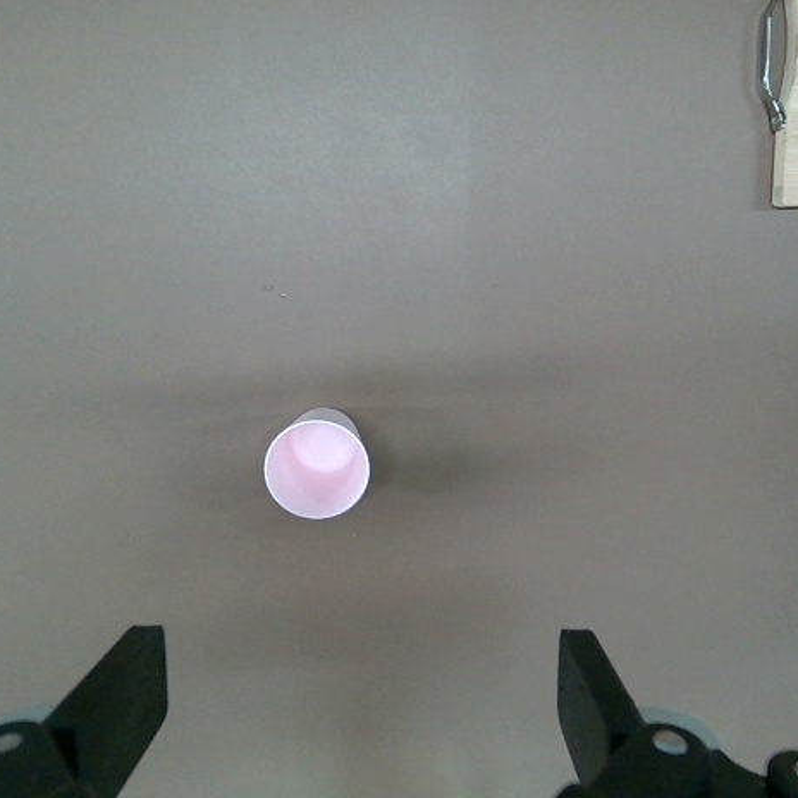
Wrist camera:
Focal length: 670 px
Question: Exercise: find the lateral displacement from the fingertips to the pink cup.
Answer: 0.07 meters to the left, roughly.

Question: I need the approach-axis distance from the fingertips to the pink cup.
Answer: 0.40 meters.

